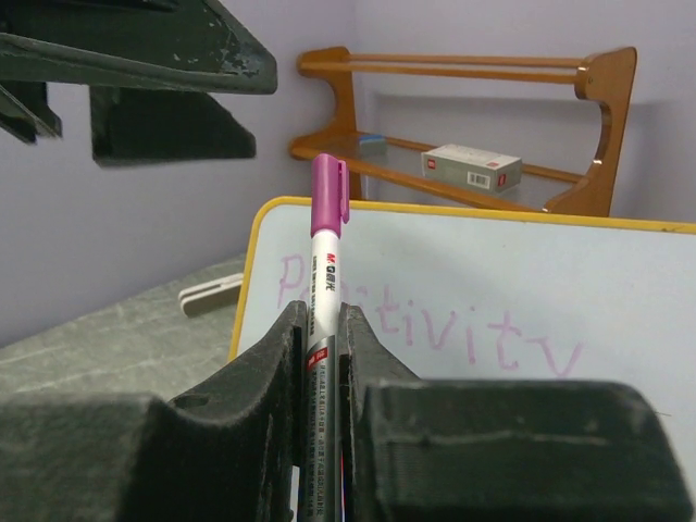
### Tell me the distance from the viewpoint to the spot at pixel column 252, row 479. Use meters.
0.065m from the camera.

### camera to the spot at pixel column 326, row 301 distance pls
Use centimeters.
I'd say 14.6cm.

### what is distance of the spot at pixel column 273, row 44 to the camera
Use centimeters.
It's about 76.5cm away.

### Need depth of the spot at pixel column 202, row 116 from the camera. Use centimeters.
Close to 23.8cm.

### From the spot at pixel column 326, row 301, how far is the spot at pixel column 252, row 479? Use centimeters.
It's about 8.3cm.

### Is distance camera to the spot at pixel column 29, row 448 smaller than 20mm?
no

